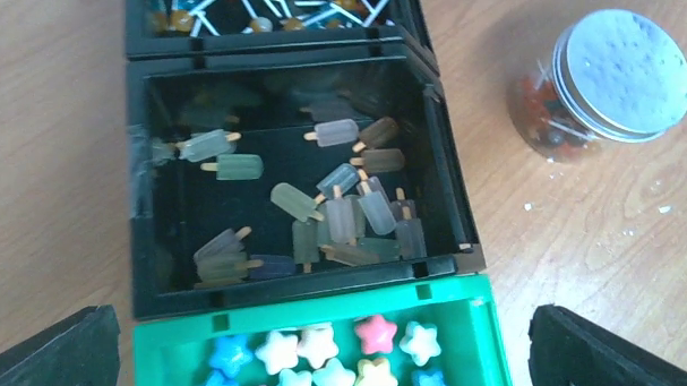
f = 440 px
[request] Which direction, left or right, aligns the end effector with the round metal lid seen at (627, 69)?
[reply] right
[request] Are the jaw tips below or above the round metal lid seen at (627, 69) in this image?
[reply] below
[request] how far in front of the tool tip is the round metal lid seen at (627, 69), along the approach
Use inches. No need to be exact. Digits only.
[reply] 8
